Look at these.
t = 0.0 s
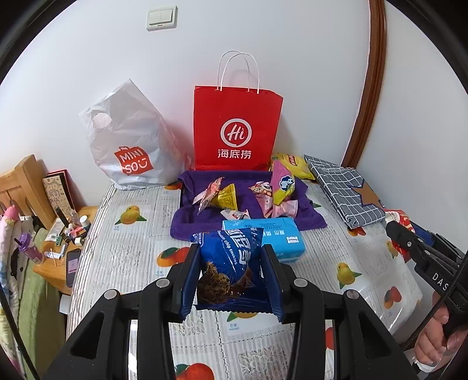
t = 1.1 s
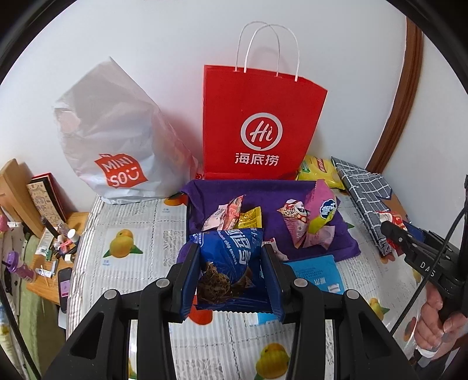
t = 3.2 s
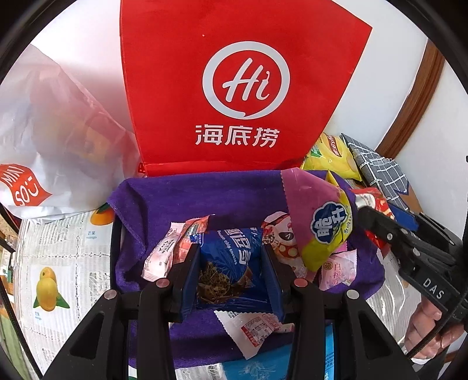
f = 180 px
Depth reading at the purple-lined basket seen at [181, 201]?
roughly 229 mm
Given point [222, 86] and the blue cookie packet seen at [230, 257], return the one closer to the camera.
the blue cookie packet seen at [230, 257]
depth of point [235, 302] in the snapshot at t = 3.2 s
roughly 102 mm
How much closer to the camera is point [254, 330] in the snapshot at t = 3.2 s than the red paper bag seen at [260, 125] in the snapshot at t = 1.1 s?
190 mm
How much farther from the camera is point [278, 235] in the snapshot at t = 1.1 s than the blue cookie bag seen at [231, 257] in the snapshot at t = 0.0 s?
246 mm
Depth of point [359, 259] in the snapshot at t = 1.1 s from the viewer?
roughly 324 mm
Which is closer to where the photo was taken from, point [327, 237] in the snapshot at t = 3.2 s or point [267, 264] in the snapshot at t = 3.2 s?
point [267, 264] in the snapshot at t = 3.2 s
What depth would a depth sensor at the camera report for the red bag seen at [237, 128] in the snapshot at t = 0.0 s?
roughly 451 mm
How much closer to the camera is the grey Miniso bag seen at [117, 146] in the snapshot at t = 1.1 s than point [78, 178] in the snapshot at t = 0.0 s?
319 mm
